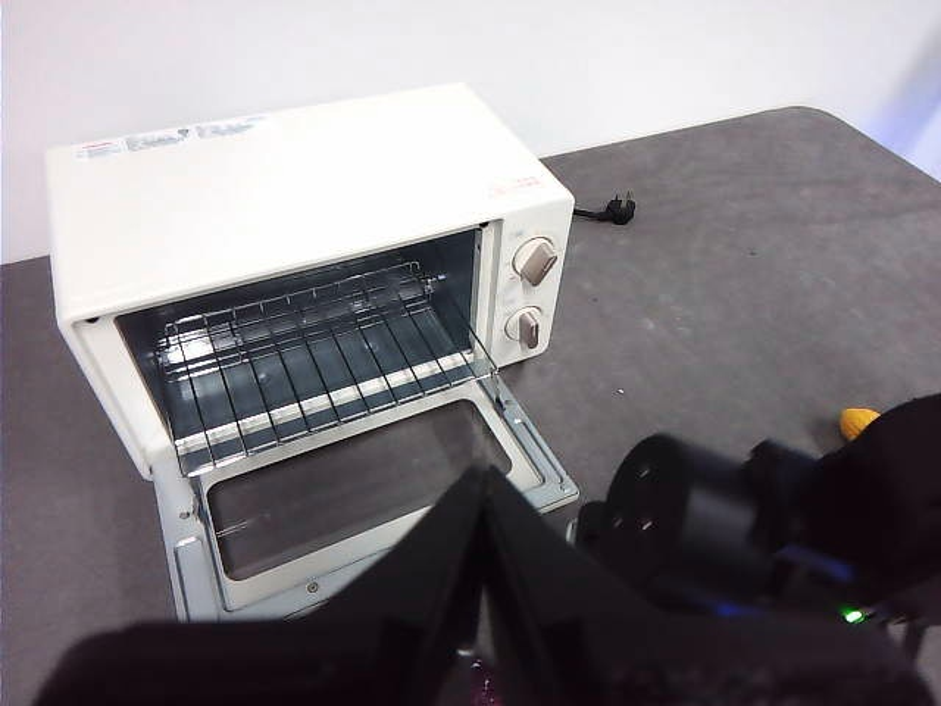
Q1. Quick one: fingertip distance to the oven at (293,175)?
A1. 0.446m.

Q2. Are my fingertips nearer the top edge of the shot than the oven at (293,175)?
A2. No.

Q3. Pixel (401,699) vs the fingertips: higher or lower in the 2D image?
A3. Lower.

